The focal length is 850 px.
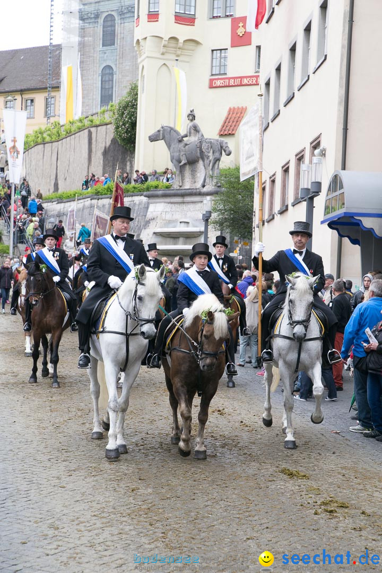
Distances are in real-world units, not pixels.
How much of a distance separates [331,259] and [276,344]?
11.6m

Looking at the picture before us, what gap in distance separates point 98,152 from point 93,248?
56702 mm

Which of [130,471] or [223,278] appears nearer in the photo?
[130,471]

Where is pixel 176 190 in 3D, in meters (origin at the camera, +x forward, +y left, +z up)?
(47.09, 0.78, 5.32)

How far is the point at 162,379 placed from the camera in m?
16.3

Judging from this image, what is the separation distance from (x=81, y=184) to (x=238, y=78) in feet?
54.5

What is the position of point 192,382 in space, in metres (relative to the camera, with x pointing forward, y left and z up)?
(9.38, -0.02, -1.06)

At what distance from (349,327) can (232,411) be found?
238 centimetres

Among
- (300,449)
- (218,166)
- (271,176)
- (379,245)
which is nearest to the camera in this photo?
(300,449)

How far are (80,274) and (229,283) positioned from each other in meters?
9.89

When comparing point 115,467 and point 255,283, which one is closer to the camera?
point 115,467

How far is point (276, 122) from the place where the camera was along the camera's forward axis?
102ft

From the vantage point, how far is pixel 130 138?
62.2 m

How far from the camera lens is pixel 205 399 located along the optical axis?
9.42 metres

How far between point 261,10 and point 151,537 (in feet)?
89.6

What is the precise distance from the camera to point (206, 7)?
58.4m

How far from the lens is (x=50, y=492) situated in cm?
750

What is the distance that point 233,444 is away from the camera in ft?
33.1

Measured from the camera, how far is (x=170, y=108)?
57.8m

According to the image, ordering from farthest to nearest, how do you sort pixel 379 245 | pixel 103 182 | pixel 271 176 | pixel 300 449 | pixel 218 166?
pixel 103 182 → pixel 218 166 → pixel 271 176 → pixel 379 245 → pixel 300 449

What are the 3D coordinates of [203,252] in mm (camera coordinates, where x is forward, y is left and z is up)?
(10547, -161, 417)

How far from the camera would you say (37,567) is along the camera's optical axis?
218 inches

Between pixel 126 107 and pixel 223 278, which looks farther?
pixel 126 107
